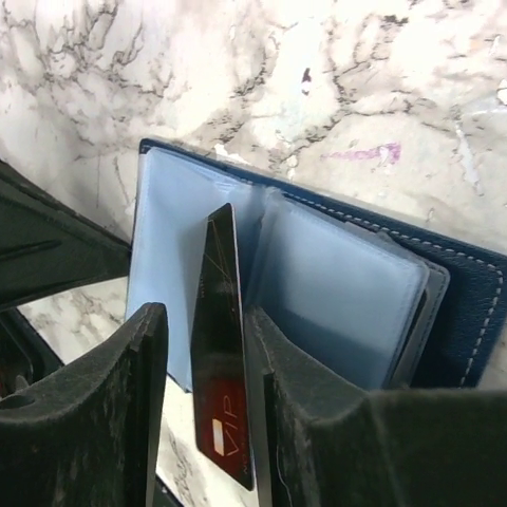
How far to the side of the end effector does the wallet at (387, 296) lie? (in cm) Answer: 4.7 cm to the right
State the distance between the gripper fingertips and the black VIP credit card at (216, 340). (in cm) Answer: around 1.2 cm
